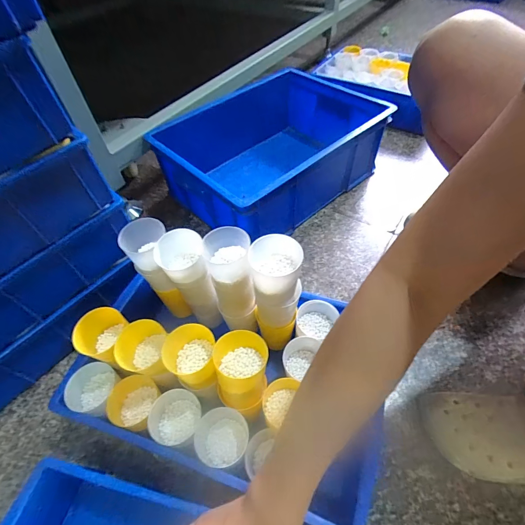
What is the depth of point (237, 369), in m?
0.37
